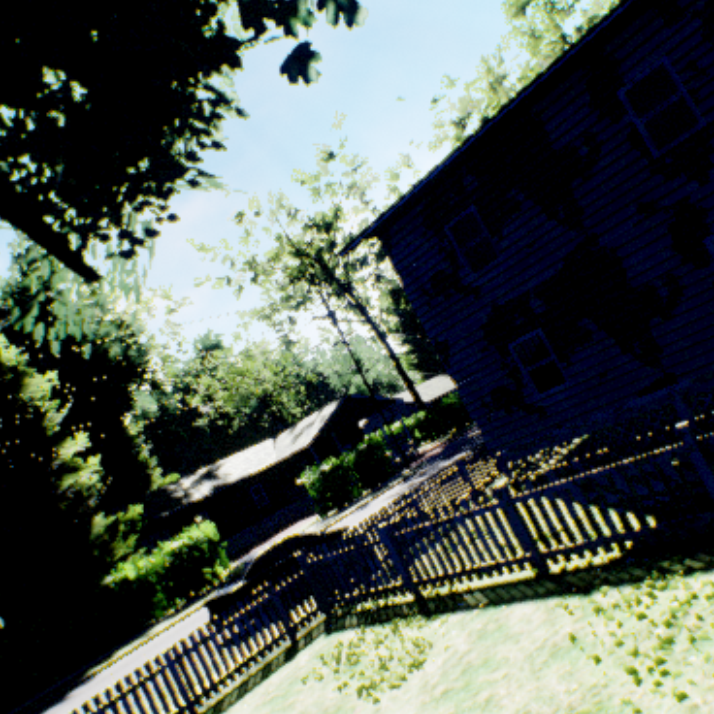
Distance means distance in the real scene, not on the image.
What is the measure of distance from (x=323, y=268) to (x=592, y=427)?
46.0m

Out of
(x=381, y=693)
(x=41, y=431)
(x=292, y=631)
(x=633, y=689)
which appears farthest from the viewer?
(x=41, y=431)

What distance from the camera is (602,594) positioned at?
7.70m

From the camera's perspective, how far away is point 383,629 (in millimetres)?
10639

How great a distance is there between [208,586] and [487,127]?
83.5ft

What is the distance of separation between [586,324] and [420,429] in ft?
141

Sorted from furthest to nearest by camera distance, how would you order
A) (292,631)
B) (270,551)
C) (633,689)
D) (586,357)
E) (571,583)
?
(270,551) > (586,357) > (292,631) > (571,583) > (633,689)

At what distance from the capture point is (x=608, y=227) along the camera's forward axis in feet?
45.4

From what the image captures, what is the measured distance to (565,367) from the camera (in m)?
15.2

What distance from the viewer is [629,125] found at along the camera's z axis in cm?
1311

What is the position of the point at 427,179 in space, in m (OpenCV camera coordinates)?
(1.67, -4.19, 15.08)

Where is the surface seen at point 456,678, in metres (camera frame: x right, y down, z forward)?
(1.21, 3.95, 7.46)

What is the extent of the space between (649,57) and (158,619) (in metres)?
27.4

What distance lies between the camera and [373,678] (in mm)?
8717

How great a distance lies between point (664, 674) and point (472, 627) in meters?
3.60

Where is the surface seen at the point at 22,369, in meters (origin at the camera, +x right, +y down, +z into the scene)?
(-16.89, 0.73, 30.89)

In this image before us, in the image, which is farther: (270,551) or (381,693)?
(270,551)

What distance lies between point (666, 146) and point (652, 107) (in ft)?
3.29

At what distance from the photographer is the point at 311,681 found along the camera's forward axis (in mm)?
9803

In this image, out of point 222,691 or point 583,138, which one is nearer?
point 222,691

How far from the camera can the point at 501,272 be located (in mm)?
15737

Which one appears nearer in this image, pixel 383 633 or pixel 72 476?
pixel 383 633

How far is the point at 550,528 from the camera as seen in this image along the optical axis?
30.7 ft
